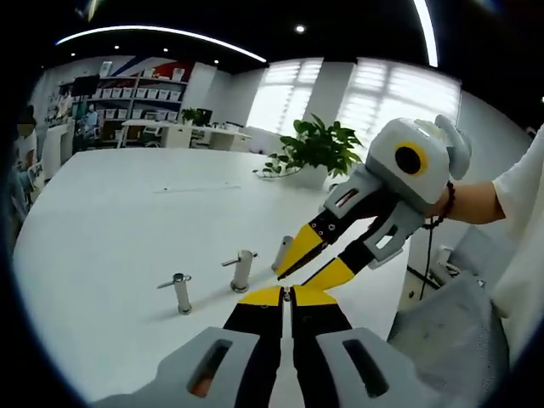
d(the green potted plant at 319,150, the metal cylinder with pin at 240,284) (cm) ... 70.3
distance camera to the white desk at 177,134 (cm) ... 235.2
